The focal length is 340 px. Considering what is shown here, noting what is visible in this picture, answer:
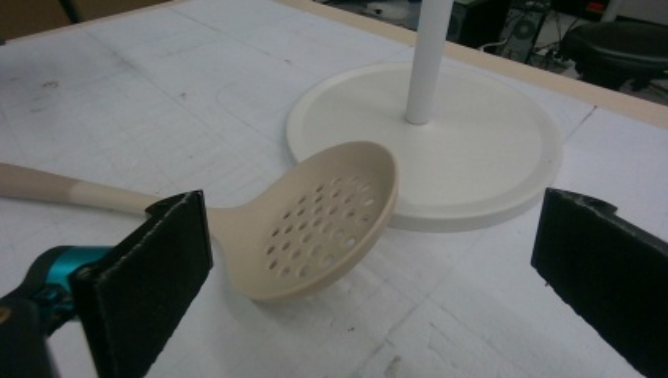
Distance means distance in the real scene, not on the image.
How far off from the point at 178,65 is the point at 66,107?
0.119 metres

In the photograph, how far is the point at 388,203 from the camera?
0.145 metres

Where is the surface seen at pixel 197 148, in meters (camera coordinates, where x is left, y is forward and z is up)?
(0.108, 0.271, 0.031)

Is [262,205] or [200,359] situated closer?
[200,359]

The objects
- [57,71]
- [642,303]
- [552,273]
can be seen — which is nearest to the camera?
[642,303]

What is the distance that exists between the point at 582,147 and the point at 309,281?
9.40 inches

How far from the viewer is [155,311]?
6.8cm

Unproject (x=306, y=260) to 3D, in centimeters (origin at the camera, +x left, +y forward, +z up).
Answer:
(1.2, 15.6, -3.3)

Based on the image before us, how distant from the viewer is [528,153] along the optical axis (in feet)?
0.755

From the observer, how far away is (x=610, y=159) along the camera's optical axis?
0.800ft

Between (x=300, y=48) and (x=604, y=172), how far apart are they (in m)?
0.328

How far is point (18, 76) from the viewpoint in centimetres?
38.2

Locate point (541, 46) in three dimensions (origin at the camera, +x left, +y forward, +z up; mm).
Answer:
(-1125, 1844, 771)

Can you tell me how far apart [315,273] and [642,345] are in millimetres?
102

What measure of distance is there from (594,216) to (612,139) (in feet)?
0.821

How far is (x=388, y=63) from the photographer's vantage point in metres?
0.340

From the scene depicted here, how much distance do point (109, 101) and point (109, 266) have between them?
34.5 cm

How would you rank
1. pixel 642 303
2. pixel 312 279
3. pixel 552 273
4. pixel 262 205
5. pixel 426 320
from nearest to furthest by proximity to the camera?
pixel 642 303
pixel 552 273
pixel 312 279
pixel 426 320
pixel 262 205

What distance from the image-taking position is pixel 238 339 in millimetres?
160

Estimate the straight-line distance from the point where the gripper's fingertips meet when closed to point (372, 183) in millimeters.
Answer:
57

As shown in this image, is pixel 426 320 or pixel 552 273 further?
pixel 426 320

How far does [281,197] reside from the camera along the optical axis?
20.7 centimetres

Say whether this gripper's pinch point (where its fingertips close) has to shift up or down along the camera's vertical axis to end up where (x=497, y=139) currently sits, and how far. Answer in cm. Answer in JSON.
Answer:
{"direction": "up", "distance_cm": 4.2}

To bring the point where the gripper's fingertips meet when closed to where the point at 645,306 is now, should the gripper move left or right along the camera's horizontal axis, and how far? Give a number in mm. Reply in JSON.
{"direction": "right", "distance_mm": 50}

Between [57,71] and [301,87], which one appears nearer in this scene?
[301,87]

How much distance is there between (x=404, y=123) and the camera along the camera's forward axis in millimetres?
264

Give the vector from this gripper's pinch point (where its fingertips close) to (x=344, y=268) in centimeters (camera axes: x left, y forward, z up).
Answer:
(0.5, 2.1, -2.5)
